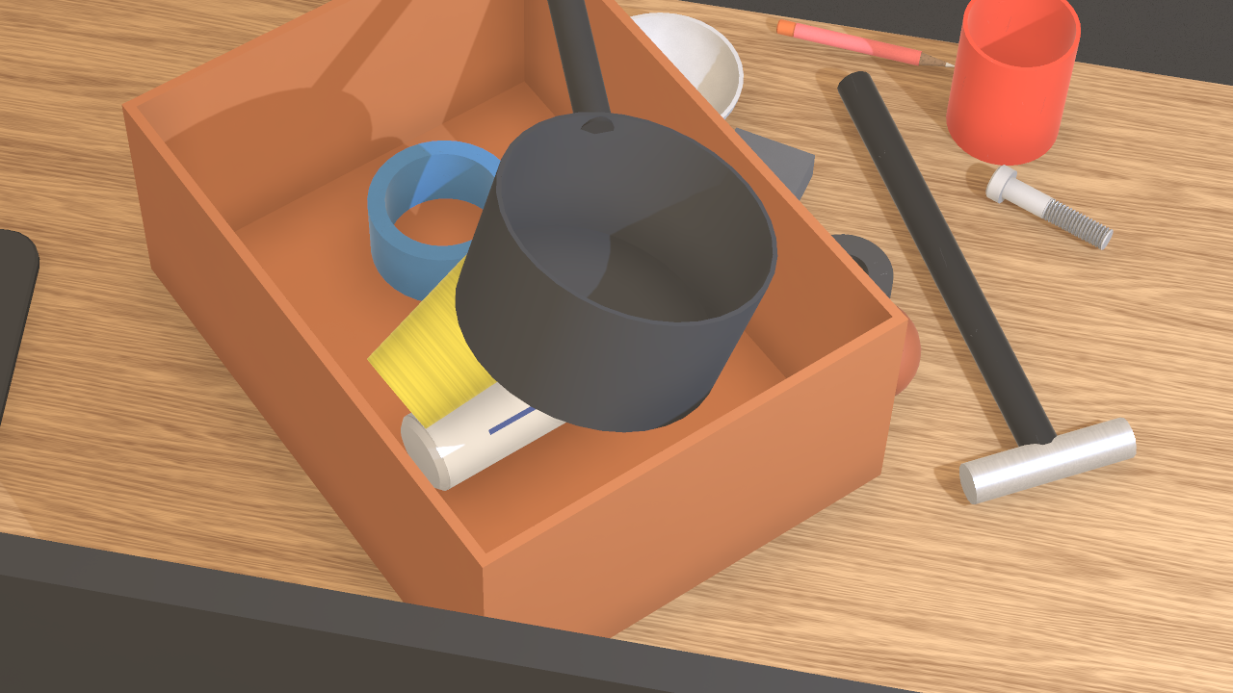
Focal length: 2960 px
<question>Work out how far the pot at (617, 249) is from the camera's viewpoint. Measure in m.</question>
<answer>1.81 meters</answer>
<question>I'd like the distance from the camera to the hammer at (979, 326). Measure in m.</question>
<answer>1.91 meters</answer>
<question>Could you estimate how far the spot at (632, 439) is from the camera in m?</question>
<answer>1.88 meters</answer>
<question>Does the spot at (624, 194) appear closer to the camera than the pen at (857, 44) in this picture? (yes/no)</question>
<answer>yes</answer>
